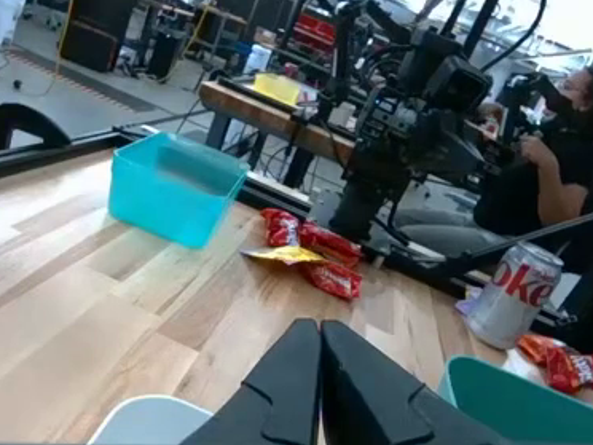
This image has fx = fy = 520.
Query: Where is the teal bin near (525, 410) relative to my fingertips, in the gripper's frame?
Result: 17.4 cm right, 18.2 cm down, 22.3 cm forward
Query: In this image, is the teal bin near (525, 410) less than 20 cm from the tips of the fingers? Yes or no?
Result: No
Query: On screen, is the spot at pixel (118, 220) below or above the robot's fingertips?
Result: Above
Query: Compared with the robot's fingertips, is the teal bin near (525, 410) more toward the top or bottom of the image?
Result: Bottom
